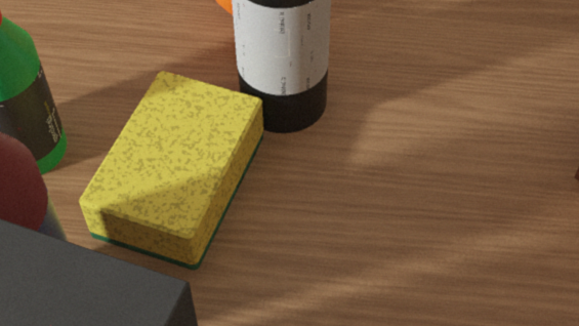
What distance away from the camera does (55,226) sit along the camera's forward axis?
1.433 feet

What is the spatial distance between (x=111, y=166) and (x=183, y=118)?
5.5cm

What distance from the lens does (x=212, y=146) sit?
0.54m

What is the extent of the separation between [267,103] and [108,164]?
11.0cm

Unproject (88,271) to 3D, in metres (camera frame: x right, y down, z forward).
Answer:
(-0.077, 0.041, 0.339)

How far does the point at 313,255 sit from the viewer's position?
0.54 metres

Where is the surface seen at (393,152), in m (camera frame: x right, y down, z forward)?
(0.069, -0.007, 0.582)

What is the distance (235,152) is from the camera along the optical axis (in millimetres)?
535

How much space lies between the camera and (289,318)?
1.676 ft

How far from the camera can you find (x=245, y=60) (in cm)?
54.9

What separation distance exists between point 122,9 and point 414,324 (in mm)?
327

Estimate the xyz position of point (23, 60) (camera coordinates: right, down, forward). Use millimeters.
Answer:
(-152, -58, 505)

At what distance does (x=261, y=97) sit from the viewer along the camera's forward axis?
56.7cm

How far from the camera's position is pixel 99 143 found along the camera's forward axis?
1.929 ft

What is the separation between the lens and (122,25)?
0.65 metres
